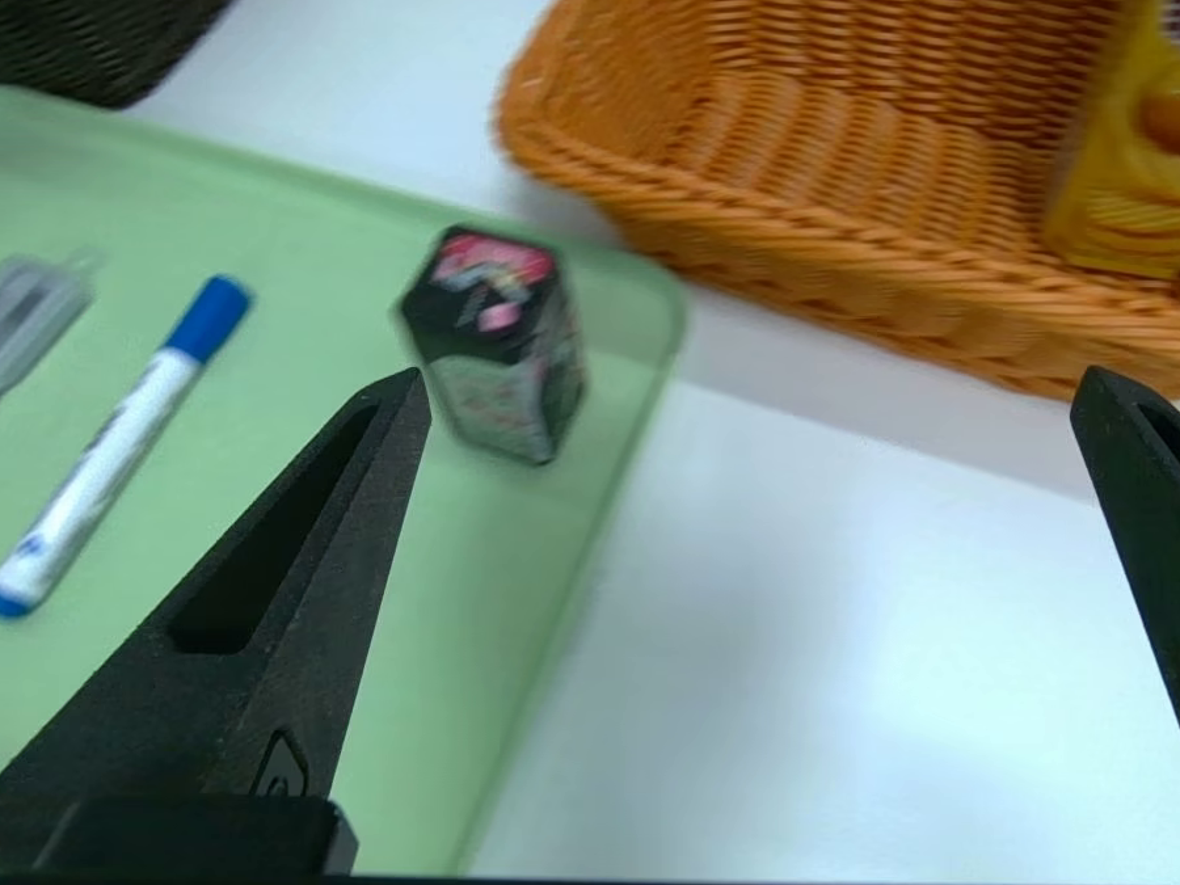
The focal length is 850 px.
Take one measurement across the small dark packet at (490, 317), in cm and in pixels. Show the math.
Actual span ≈ 8.5 cm
Edges: (453, 227), (550, 459)
Span in the image = √((550 − 453)² + (459 − 227)²) = 251 px
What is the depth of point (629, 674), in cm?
28.1
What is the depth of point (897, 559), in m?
0.301
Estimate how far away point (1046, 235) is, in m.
0.353
